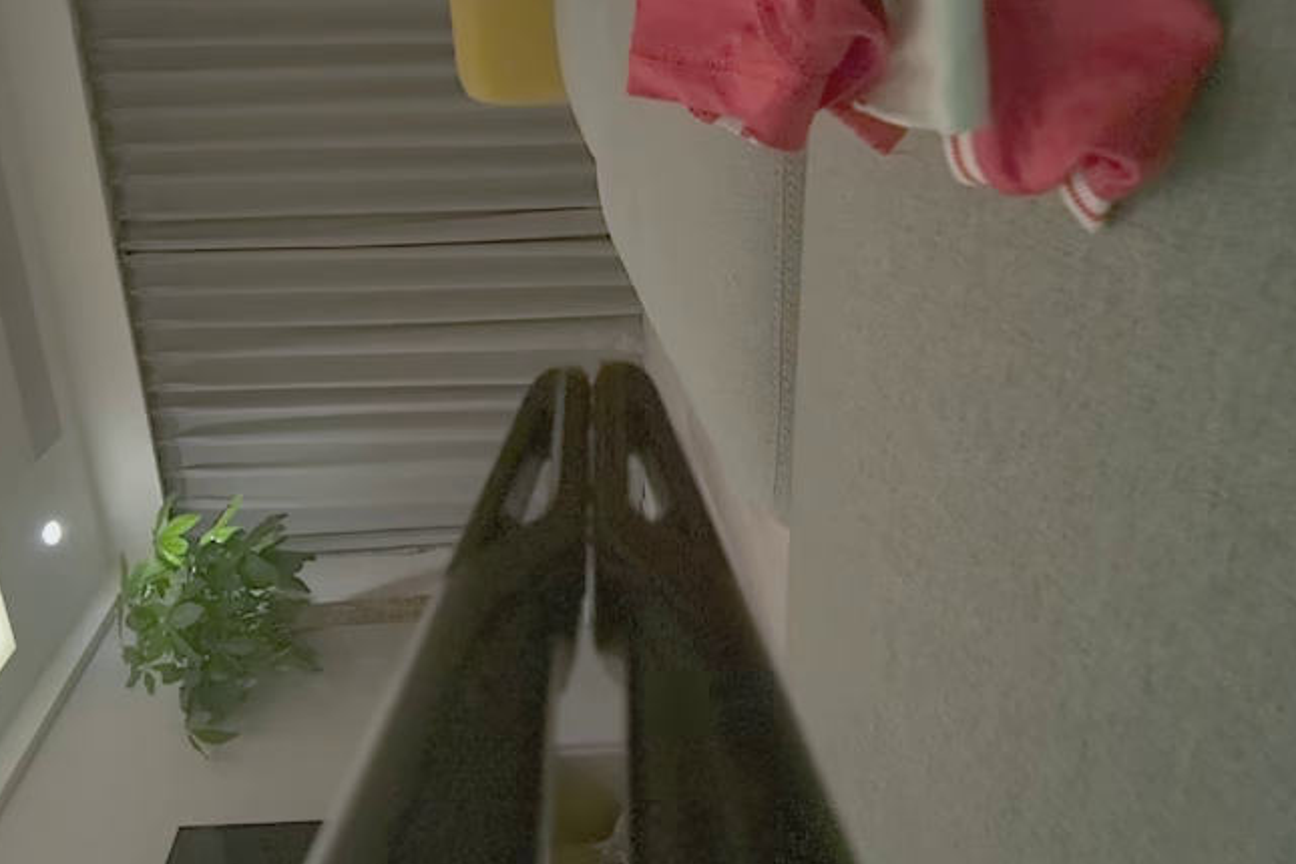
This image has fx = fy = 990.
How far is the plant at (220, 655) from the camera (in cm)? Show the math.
Actual size ~ 75.1 cm
Edges: (213, 520), (225, 741)
Size in the image = sqrt((225 - 213)**2 + (741 - 520)**2) = 221 px
Distance = focal length * actual size / size in the image = 990 * 75.1 / 221 = 336.4 cm
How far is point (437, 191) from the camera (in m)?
3.784
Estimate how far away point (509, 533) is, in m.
0.081
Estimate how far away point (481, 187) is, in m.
3.789
